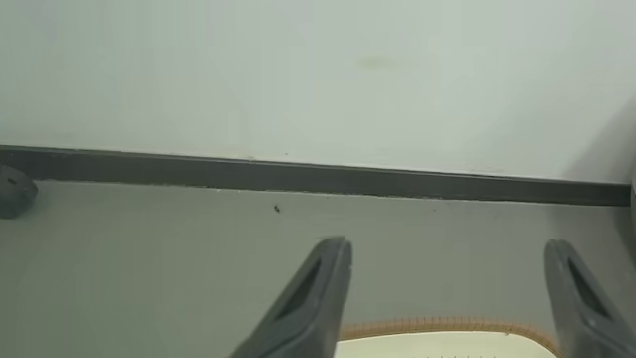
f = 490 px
d(the point at (497, 38), the point at (467, 225)) (mm)	268
the point at (465, 225) distance from viewpoint (mm)	687
viewer distance to the point at (208, 267) (mm)	620
depth to the point at (104, 314) (mm)	570
the point at (497, 38) z-depth (mm)	557
